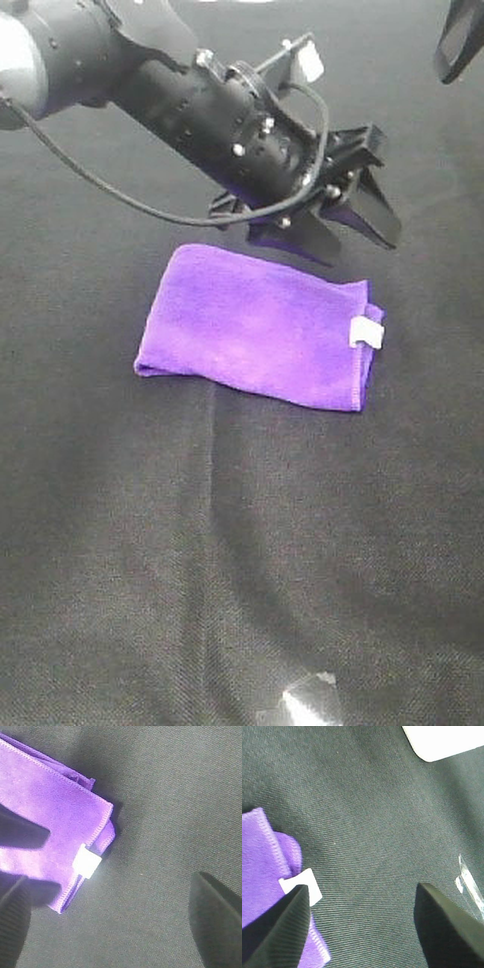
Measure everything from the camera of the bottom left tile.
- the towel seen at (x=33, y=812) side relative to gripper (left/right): left
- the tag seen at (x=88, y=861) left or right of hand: left
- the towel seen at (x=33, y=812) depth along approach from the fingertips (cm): 21.9
